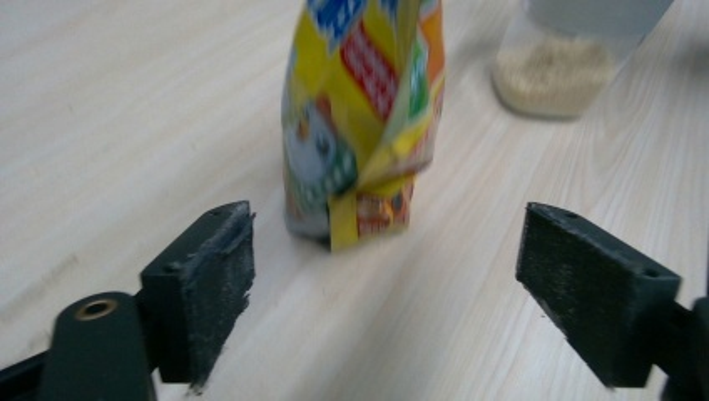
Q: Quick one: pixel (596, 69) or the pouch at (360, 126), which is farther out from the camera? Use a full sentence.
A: Of the pouch at (360, 126) and pixel (596, 69), the more remote from the camera is pixel (596, 69).
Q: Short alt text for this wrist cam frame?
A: Open gripper facing items on a pale wood-grain tabletop
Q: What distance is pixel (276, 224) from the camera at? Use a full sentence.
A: The scene depth at pixel (276, 224) is 20.7 centimetres.
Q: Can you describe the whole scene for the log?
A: A colorful, mostly yellow printed bag stands on a light wood-grain surface, with its top out of frame. To its upper right is a clear container with some beige grainy material in the bottom. Two dark gripper jaws sit open at the lower left and right, with nothing held between them, and the image is a bit blurry.
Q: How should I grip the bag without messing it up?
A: Close gently on its sides, avoid crushing it
